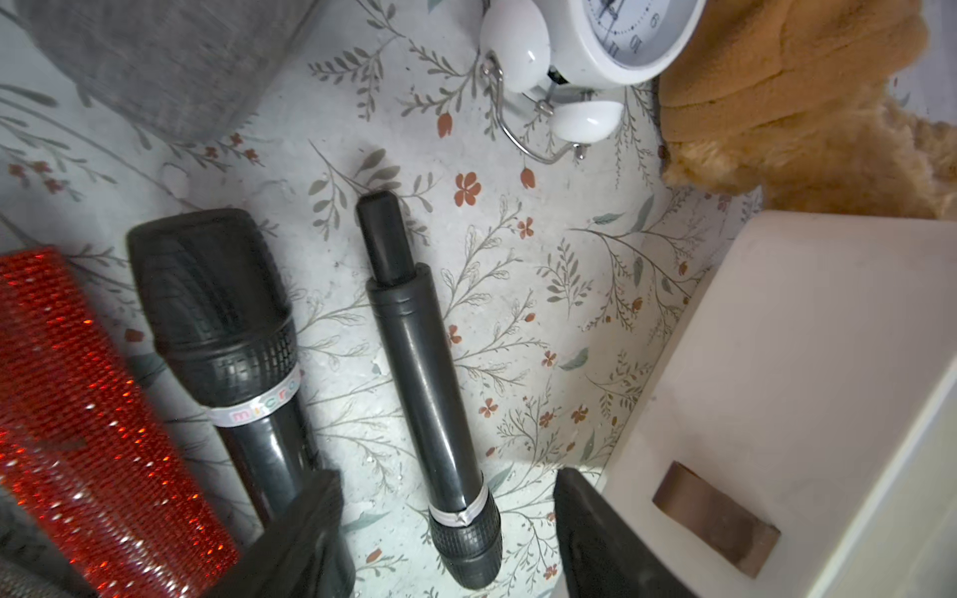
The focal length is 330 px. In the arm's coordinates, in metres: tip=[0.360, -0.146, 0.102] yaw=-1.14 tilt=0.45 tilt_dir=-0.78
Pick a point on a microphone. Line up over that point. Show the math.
Microphone: at (426, 383)
Spot straight below the gripper: (391, 361)
Error right in the image: about 0.015 m
Error up in the image: about -0.011 m
Image right, in the arm's axes = (cos(yaw), sin(yaw)) = (cos(-1.14), sin(-1.14)) = (0.418, -0.909)
Image up, in the arm's axes = (-sin(yaw), cos(yaw)) = (0.909, 0.418)
Move = error right * image right + error up * image up = 0.015 * (0.418, -0.909) + (-0.011) * (0.909, 0.418) = (-0.004, -0.018) m
Target = tip + move = (0.360, -0.146) + (-0.004, -0.018) = (0.356, -0.164) m
Distance to move = sqrt((-0.004)^2 + (-0.018)^2) = 0.018 m
Lined up to begin with (within 0.02 m)? 0.018 < 0.02, so yes
